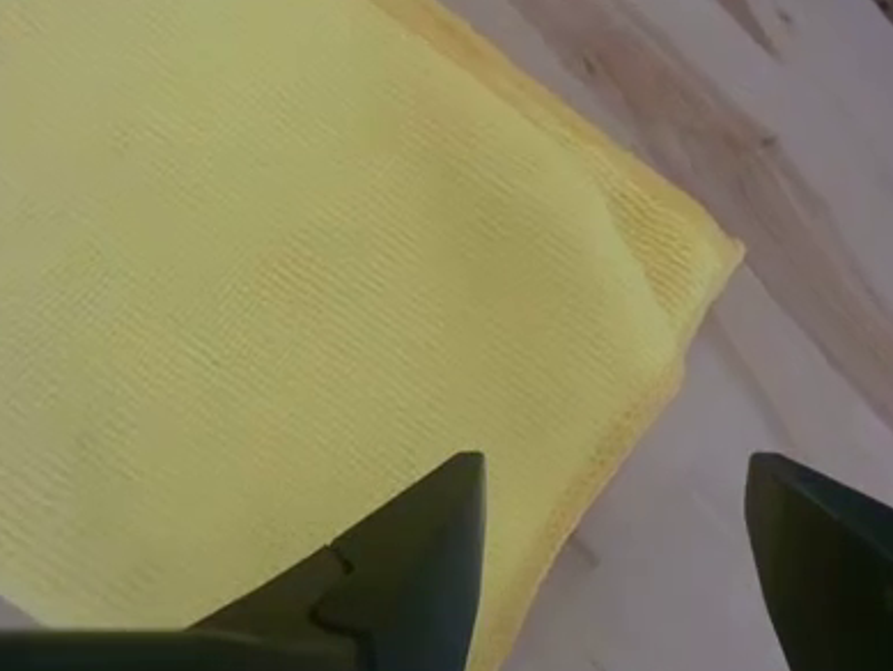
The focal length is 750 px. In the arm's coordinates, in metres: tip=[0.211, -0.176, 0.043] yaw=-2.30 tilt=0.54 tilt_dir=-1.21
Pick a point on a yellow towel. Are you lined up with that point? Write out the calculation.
Yellow towel: at (239, 258)
Going straight down, the gripper lands at: (538, 467)
Offset right in the picture ≈ -0.061 m
Offset up in the picture ≈ 0.043 m
Picture right, in the arm's axes = (cos(yaw), sin(yaw)) = (cos(-2.30), sin(-2.30)) = (-0.666, -0.746)
Picture up, in the arm's axes = (-sin(yaw), cos(yaw)) = (0.746, -0.666)
Move = offset right × picture right + offset up × picture up = -0.061 × (-0.666, -0.746) + 0.043 × (0.746, -0.666) = (0.073, 0.017) m
Goal = tip + move = (0.211, -0.176) + (0.073, 0.017) = (0.284, -0.159) m
Distance to move = √(0.073² + 0.017²) = 0.075 m
Lined up (within 0.02 m)? 0.075 ≥ 0.02, so no
